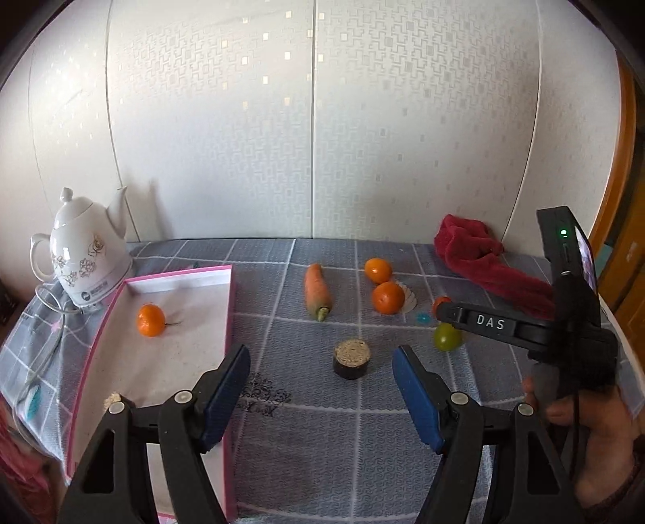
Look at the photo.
(1) will need to grip the carrot, how wide is it
Solution: 2.9 cm.
(2) The pink-edged tray @ (142, 368) from the carrot @ (317, 293), distance?
Solution: 23.1 cm.
(3) Which of the green tomato and the carrot is at the greater distance from the camera?
Solution: The carrot.
